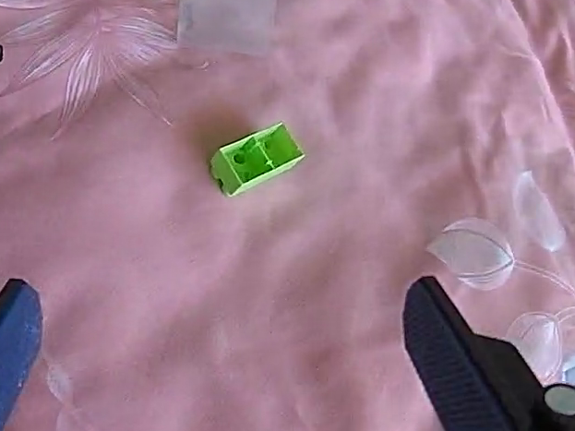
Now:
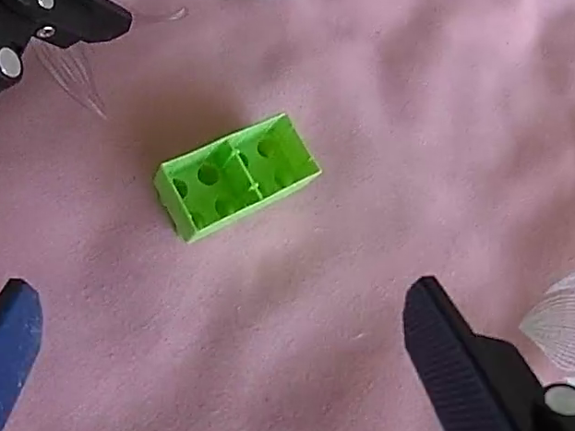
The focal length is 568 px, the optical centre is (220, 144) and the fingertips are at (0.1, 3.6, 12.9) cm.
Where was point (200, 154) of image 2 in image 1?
[238, 144]
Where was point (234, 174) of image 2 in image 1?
[256, 156]
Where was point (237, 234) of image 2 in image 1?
[258, 192]
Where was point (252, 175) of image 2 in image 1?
[267, 156]
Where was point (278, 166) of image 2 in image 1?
[280, 152]
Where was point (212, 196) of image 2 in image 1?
[243, 169]
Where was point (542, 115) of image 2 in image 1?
[435, 128]
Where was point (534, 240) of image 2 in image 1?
[433, 200]
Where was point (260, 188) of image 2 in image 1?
[273, 163]
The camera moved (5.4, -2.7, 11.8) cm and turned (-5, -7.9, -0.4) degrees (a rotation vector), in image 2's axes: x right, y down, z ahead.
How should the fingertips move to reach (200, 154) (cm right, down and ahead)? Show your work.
Match in image 1: (238, 144)
Lens distortion: small
Without the rotation = (238, 144) rotated by (5, 7.9, 0.4) degrees = (318, 94)
Parallax in x = 318 - 200 = 118 px
Pixels from centre = 318 - 220 = 98 px
Depth = (focal length * move right - pixels from centre * move ahead) / parallax = (568 * 5.4 - 98 * 11.8) / 118 = (3067.2 - 1156.4) / 118 = 1910.8 / 118 = 16.2 cm
Right of the camera = (x - centre x) * depth / focal length = (200 - 220) * 16.2 / 568 = -0.6 cm
Down from the camera = (y - centre y) * depth / focal length = (154 - 144) * 16.2 / 568 = 0.3 cm
From the fingertips = (right, down, depth) - fingertips = (-0.6, 0.3, 16.2) - (0.1, 3.6, 12.9) = (-0.7, -3.3, 3.3) cm
Would closing now pinch that exact spot? no
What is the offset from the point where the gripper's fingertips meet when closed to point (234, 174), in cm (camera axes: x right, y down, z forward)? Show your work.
Match in image 1: (256, 156)
Lens distortion: small
Without the rotation = (256, 156) rotated by (5, 7.9, 0.4) degrees = (336, 107)
Parallax in x = 336 - 234 = 102 px
Pixels from centre = 336 - 220 = 116 px
Depth = (focal length * move right - pixels from centre * move ahead) / parallax = (568 * 5.4 - 116 * 11.8) / 102 = (3067.2 - 1368.8) / 102 = 1698.4 / 102 = 16.7 cm
Right of the camera = (x - centre x) * depth / focal length = (234 - 220) * 16.7 / 568 = 0.4 cm
Down from the camera = (y - centre y) * depth / focal length = (174 - 144) * 16.7 / 568 = 0.9 cm
From the fingertips = (right, down, depth) - fingertips = (0.4, 0.9, 16.7) - (0.1, 3.6, 12.9) = (0.3, -2.7, 3.8) cm
Would closing now pinch that exact spot? no
